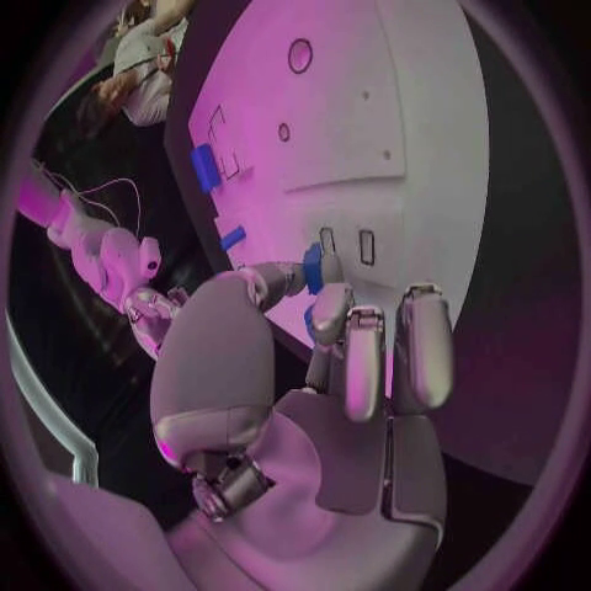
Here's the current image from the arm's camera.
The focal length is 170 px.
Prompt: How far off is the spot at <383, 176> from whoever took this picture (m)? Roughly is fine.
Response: The spot at <383, 176> sits about 0.08 metres away.

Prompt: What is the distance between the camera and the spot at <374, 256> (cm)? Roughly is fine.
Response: Maybe 12 centimetres.

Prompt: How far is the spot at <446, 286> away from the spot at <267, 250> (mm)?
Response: Close to 204 millimetres.

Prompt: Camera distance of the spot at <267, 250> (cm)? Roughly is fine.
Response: The depth is 22 centimetres.

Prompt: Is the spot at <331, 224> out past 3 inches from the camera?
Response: yep

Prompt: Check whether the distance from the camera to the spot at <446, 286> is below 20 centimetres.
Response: yep

